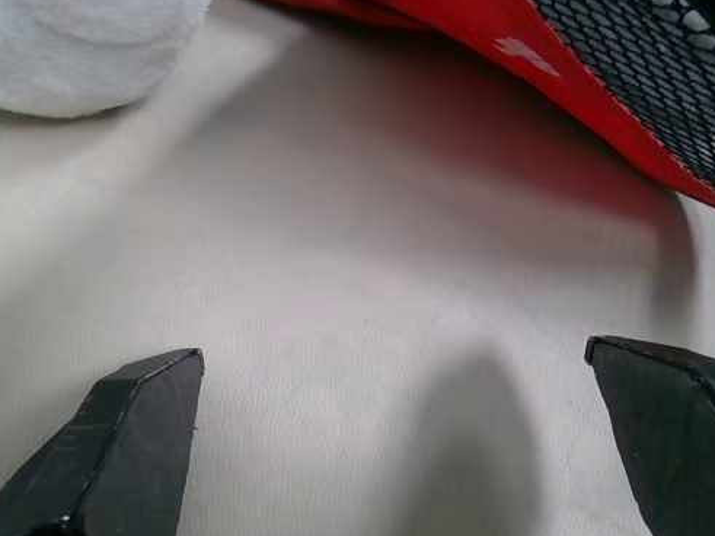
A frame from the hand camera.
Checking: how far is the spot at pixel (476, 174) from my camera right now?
16.1 cm
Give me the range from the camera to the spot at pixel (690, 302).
15.3 cm
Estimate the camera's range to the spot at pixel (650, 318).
14.5 cm
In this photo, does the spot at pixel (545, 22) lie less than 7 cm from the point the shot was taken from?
no
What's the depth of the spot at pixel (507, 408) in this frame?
11.8 cm
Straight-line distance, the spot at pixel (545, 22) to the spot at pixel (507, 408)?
8.0 cm
